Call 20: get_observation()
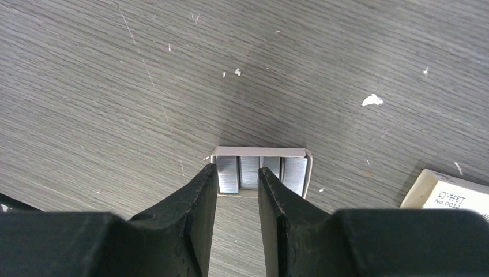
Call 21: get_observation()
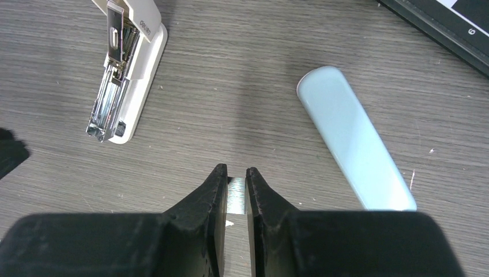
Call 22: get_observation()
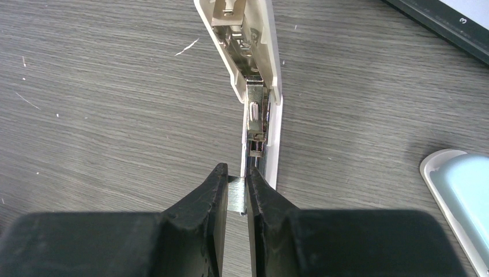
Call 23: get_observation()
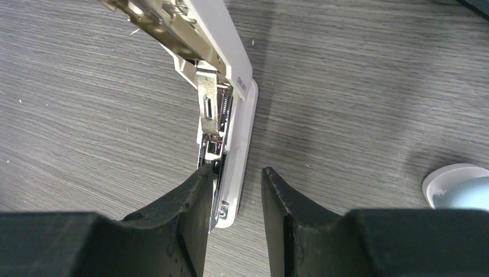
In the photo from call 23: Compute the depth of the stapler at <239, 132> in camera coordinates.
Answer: 15.7cm
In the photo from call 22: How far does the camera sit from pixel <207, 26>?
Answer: 10.6cm
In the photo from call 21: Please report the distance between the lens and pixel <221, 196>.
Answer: 10.0cm
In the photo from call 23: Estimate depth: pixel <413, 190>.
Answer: 13.7cm
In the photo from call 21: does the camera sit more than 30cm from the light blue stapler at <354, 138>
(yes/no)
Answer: No
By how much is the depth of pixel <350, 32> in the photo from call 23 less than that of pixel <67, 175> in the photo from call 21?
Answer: 10.7cm
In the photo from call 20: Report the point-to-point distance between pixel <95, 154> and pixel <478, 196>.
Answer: 23.8cm
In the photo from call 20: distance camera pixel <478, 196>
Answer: 13.0cm
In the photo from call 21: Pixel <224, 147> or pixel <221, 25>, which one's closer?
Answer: Pixel <221, 25>
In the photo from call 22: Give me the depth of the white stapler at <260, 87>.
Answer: 15.4cm
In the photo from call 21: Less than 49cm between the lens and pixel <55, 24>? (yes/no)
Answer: Yes
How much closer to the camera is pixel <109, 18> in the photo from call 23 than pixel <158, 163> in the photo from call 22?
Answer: 4.9cm
